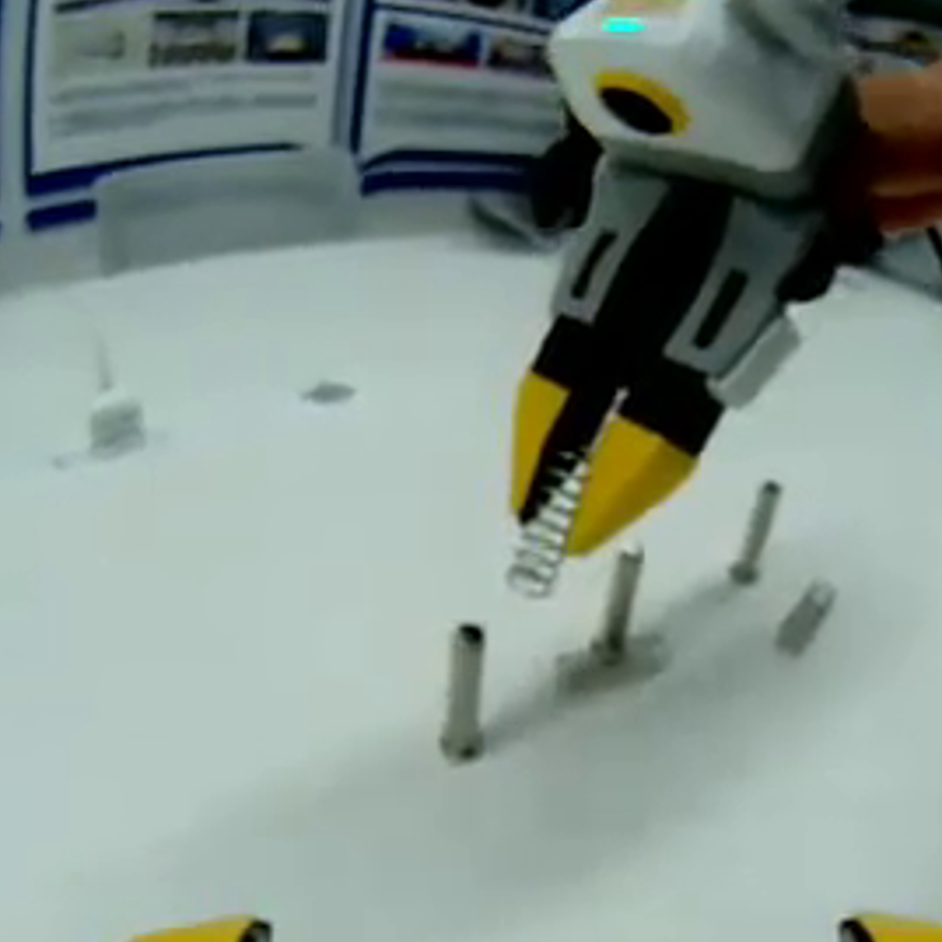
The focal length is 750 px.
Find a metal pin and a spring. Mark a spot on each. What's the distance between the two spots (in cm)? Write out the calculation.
Metal pin: pixel (768, 492), depth ≈ 37.5 cm
Spring: pixel (544, 537), depth ≈ 24.0 cm
Gap across the image ≈ 12.1 cm
Depth gap = 37.5 - 24.0 = 13.5 cm
Distance = √(gap across the image² + depth gap²) = √(12.1² + 13.5²) = 18.1 cm
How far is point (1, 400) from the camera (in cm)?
48.6
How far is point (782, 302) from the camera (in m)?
0.198
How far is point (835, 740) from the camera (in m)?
0.309
